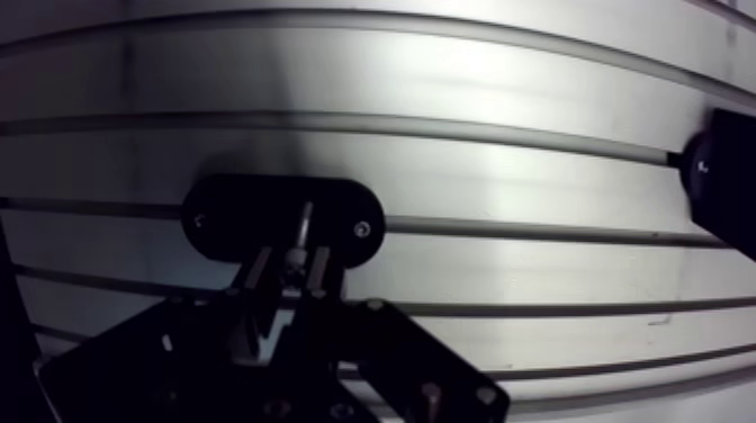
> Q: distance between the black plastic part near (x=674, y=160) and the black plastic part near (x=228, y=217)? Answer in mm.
256 mm
